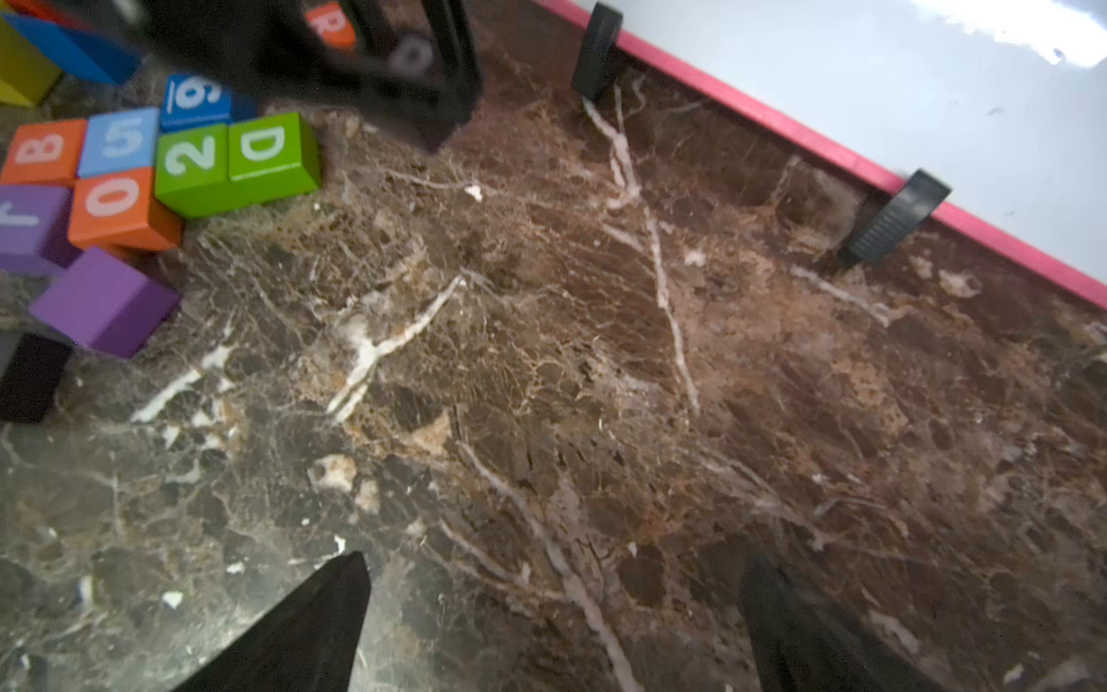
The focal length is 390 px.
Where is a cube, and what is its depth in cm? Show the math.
Pixel: (121, 217)
Opposite edges: (122, 171), (126, 248)
Size in the image = √((126 − 122)² + (248 − 171)²) = 77 px
True size ≈ 3.1 cm
Depth = focal length × true size / size in the image = 390 × 3.1 / 77 = 15.7 cm
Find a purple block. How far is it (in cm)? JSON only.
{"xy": [105, 304], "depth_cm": 14.2}
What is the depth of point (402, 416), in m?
0.145
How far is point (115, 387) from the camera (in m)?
0.148
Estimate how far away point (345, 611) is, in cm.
8.7
